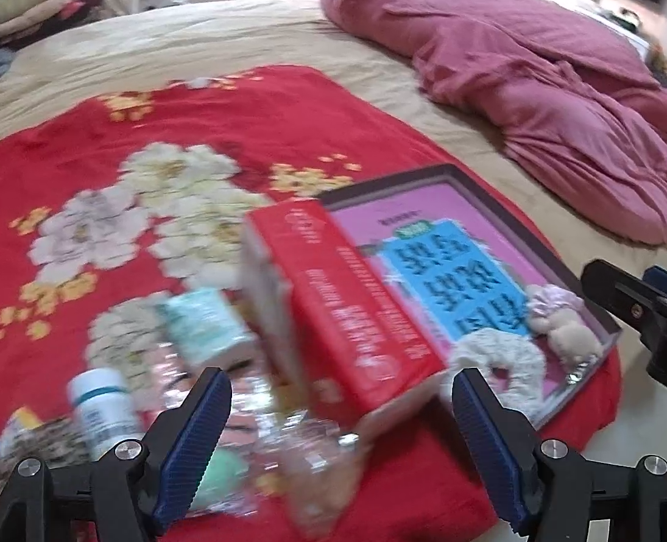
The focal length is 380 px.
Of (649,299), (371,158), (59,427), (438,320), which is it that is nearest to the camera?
(649,299)

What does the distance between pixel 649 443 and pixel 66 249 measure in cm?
114.1

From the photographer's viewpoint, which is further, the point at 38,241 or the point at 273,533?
the point at 38,241

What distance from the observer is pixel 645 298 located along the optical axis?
10.9 centimetres

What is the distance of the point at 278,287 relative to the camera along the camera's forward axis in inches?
9.62

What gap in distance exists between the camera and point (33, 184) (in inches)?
15.91

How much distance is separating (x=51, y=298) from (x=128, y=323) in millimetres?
106

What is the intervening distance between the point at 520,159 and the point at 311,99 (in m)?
0.368

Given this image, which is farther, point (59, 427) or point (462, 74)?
point (462, 74)

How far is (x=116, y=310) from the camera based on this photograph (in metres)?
0.297

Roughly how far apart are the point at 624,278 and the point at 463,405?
0.090 metres

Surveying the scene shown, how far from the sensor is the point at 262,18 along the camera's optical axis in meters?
1.095

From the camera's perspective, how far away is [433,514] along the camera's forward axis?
0.688 feet

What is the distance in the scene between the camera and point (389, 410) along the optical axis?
20.3 centimetres

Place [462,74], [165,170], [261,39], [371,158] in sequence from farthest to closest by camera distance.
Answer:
[261,39], [462,74], [371,158], [165,170]

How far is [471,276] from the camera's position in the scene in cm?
37.2

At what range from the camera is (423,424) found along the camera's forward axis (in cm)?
26.7

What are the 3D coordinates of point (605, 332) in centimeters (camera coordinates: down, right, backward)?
(6.5, 29.1, -32.3)

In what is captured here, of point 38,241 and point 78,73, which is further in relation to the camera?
point 78,73

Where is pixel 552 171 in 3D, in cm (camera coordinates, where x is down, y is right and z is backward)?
(-15.3, 33.3, -49.1)

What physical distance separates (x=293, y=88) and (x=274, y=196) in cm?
31.1

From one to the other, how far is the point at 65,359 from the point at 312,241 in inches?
9.38

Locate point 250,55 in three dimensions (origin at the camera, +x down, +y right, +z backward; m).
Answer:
(-0.520, -0.203, -0.787)
